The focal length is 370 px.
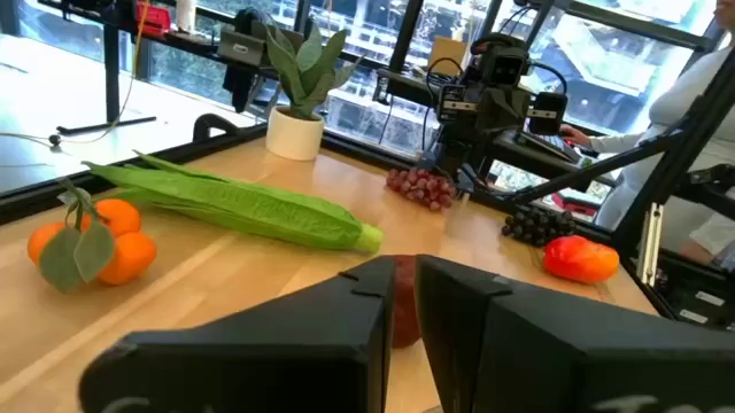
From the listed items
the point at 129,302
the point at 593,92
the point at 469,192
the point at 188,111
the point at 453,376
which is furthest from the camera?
the point at 593,92

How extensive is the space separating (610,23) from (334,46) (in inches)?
135.80

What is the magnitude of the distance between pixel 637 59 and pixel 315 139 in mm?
3599

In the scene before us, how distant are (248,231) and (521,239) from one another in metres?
0.441

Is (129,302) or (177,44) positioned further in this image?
(177,44)

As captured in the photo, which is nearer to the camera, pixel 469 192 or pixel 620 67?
pixel 469 192

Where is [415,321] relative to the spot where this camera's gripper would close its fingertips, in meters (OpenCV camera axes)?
(0.026, 0.071, 0.190)

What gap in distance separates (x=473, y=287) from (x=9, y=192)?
0.439m

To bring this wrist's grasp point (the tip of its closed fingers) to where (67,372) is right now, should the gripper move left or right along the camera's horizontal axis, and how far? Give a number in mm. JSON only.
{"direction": "left", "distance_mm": 195}

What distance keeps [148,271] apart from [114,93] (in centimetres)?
254.6

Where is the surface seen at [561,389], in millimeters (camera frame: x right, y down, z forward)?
(21, 19, 40)

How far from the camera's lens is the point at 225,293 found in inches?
12.64

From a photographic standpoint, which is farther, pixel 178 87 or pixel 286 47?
pixel 178 87

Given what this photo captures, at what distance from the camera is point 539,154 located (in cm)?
109.4

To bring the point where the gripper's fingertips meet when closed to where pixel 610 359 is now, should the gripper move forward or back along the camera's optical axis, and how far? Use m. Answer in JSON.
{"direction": "back", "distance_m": 0.073}

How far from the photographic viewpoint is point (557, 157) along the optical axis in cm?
110.0

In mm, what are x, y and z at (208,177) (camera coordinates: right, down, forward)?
(-186, -38, 426)

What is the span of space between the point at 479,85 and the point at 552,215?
250 millimetres

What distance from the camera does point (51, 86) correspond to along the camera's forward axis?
256.2 centimetres

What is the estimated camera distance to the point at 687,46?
9.979 feet

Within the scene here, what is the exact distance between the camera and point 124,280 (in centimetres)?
29.0

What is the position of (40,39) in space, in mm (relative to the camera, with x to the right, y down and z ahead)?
(-2678, -1390, 2993)

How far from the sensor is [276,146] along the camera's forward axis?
654mm

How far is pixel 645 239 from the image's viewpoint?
664mm

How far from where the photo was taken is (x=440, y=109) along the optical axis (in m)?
0.556

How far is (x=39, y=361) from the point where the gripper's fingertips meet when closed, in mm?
253

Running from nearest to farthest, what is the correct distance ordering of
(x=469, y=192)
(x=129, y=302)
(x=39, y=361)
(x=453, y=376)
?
(x=453, y=376)
(x=39, y=361)
(x=129, y=302)
(x=469, y=192)
